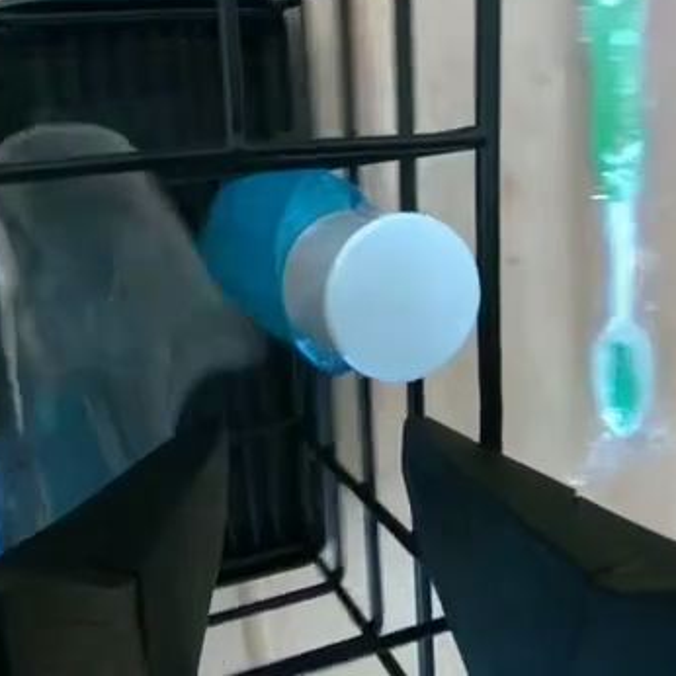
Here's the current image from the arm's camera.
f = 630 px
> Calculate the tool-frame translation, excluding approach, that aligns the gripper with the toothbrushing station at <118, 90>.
5.2 centimeters left / 5.8 centimeters up.
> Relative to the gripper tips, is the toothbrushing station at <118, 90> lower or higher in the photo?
Higher.
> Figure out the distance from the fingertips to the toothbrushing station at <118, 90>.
About 12.9 centimeters.
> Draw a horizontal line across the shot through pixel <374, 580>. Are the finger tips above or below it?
Above.
